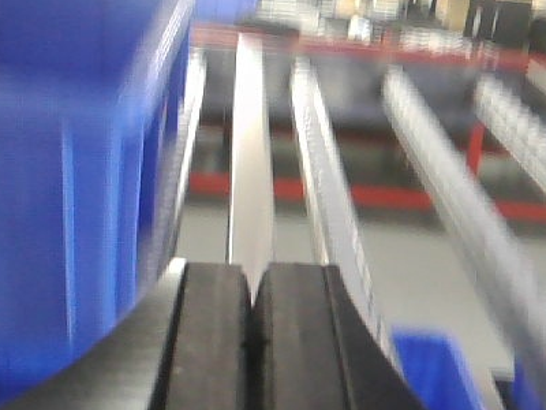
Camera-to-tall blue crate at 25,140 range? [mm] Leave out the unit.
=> 342
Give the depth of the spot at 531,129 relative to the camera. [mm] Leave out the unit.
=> 984
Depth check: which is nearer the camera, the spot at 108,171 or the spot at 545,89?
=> spot at 108,171
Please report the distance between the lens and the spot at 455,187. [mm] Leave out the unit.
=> 752
